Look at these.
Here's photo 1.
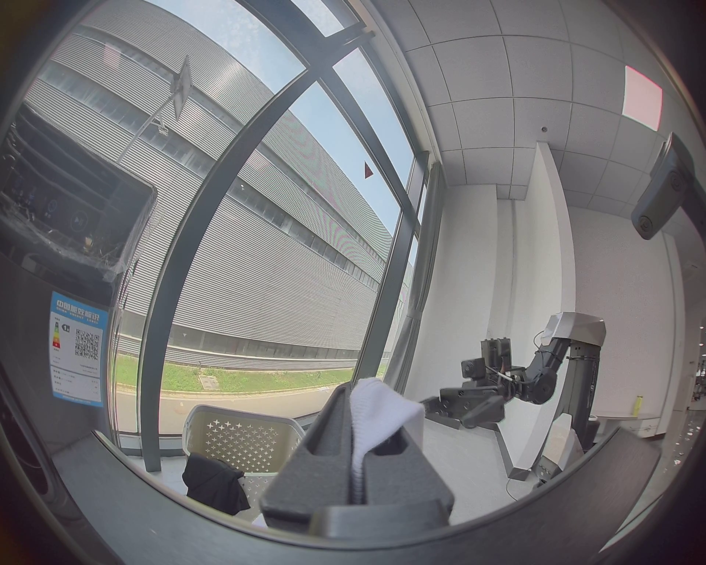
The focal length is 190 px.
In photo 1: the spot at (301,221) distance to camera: 36.5 inches
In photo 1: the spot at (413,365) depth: 74.6 inches
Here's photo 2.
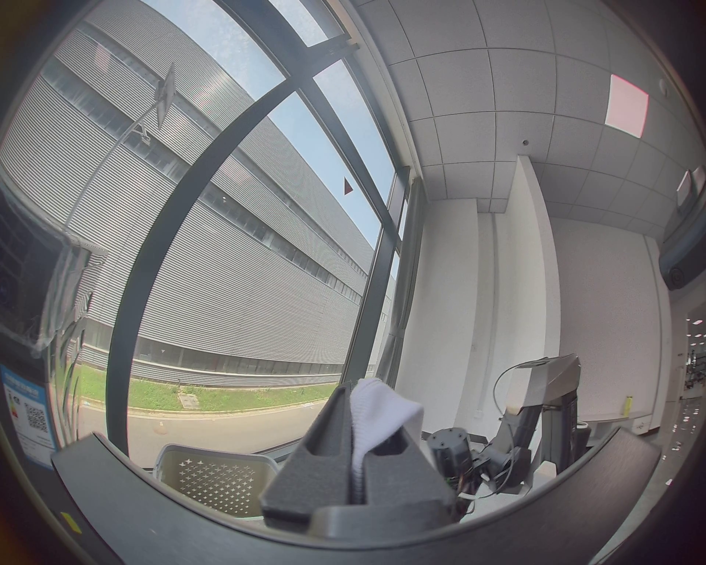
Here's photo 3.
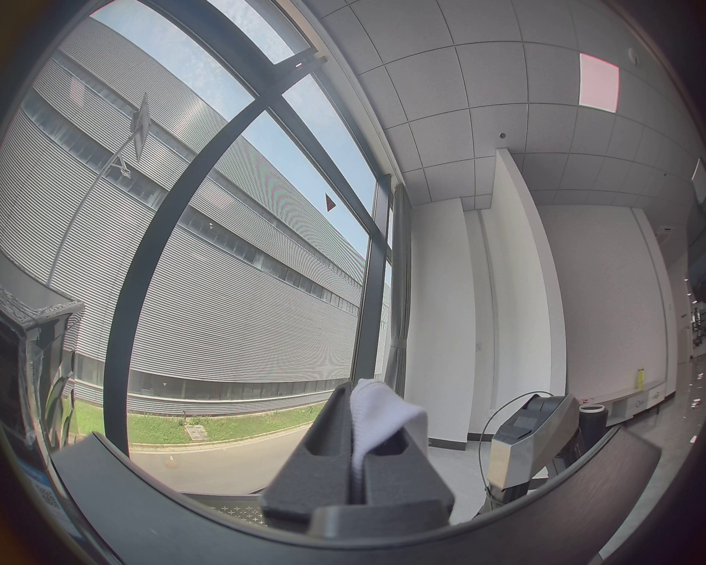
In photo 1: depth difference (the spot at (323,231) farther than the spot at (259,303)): 10.9 inches
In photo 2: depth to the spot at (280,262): 35.0 inches
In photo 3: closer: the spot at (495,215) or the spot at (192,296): the spot at (192,296)
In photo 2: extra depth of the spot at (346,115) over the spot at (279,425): 14.1 inches
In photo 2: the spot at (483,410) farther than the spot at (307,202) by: 22.4 inches
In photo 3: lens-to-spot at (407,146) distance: 70.0 inches
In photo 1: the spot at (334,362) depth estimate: 49.8 inches
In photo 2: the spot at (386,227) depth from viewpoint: 73.8 inches
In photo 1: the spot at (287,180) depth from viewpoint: 32.1 inches
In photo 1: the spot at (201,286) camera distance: 22.3 inches
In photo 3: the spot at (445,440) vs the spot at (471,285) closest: the spot at (445,440)
